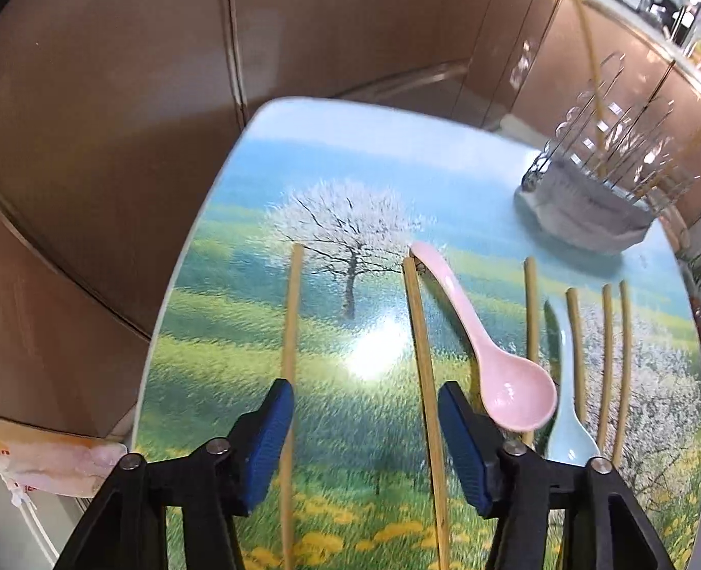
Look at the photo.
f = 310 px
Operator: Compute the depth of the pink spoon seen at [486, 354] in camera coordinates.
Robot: About 17.9 centimeters.
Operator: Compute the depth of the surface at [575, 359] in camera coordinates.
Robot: About 18.9 centimeters.
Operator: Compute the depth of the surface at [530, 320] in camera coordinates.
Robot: About 20.2 centimeters.
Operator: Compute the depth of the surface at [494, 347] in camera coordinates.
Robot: About 18.1 centimeters.
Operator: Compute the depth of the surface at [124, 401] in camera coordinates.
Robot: About 43.8 centimeters.
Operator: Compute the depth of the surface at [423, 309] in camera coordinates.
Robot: About 20.2 centimeters.
